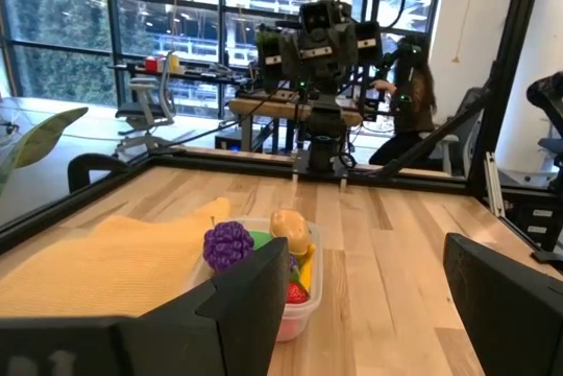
### Homework: given the wrist camera view, must the robot's hand move up or down to point directly at the orange cloth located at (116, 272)?
down

### What is the projected distance from the fingertips to the tan toy along the approach direction?
240mm

### How far in front of the end effector tip, along its axis, is the orange cloth?
194mm

### gripper to the strawberry located at (296, 294) move?? left right up down fwd back
left 44mm, down 133mm and forward 155mm

### Gripper needs to go left or right to reach the tan toy?
left

### left or right of the gripper, the orange cloth?
left

